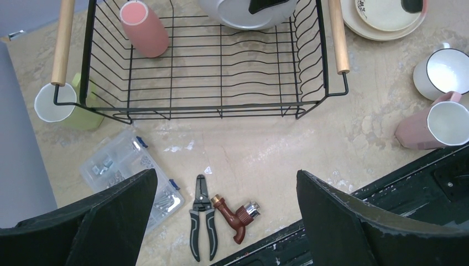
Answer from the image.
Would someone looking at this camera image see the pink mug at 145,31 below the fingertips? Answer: No
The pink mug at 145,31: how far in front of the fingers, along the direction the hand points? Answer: Approximately 15.6in
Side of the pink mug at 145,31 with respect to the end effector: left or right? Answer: Left
